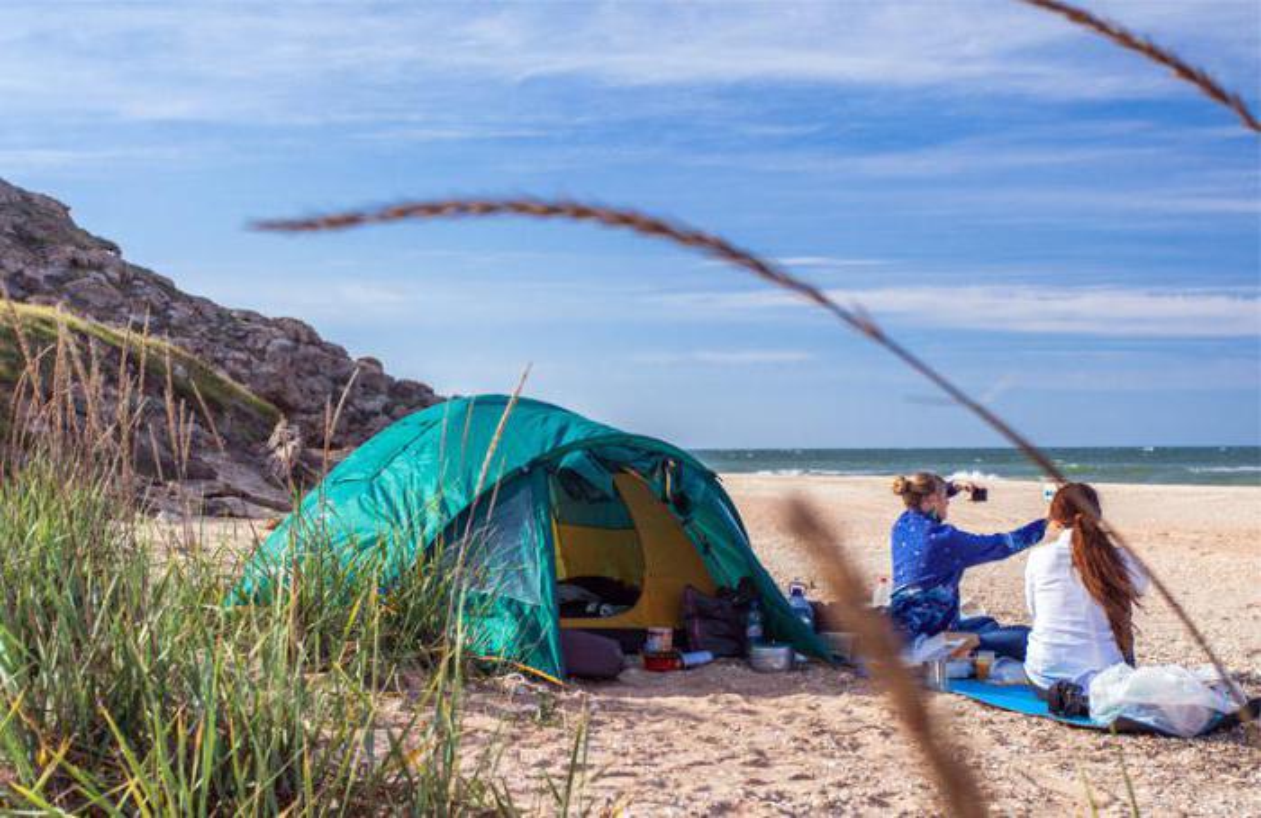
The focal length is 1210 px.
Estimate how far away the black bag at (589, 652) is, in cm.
669.5
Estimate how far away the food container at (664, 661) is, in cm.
718.4
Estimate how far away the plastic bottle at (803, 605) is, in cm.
792.6
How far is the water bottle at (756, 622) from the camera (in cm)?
769.1
